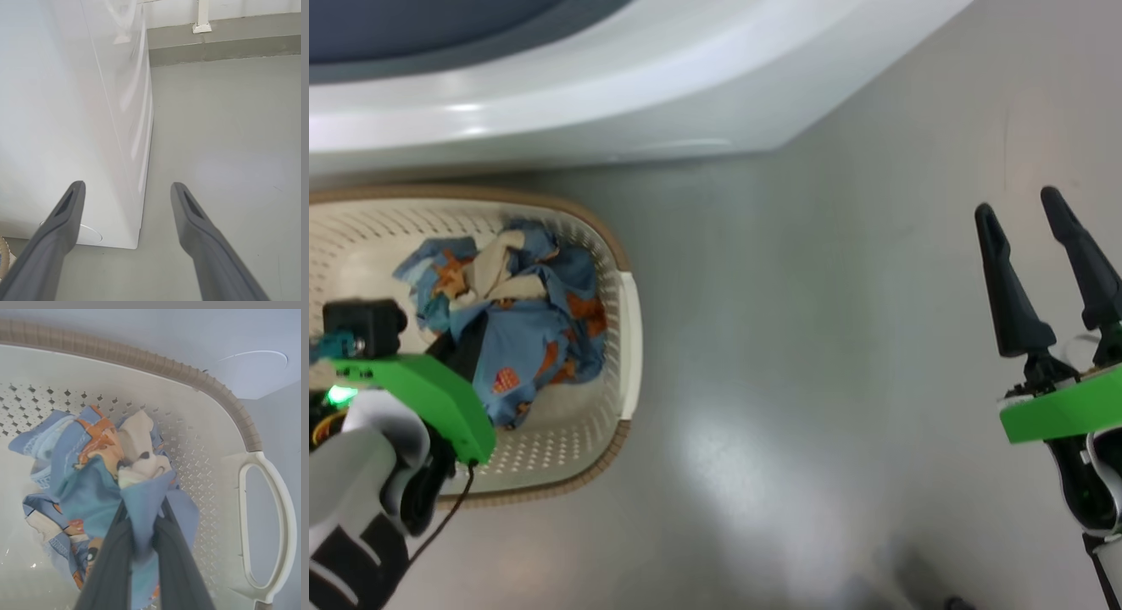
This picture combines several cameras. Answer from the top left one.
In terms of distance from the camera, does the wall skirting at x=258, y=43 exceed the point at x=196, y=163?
yes
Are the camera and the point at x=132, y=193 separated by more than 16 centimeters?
yes
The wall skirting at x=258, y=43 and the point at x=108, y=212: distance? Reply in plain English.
Approximately 83.3 centimeters.
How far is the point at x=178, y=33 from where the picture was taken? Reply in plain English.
I'd say 89.4 centimeters.
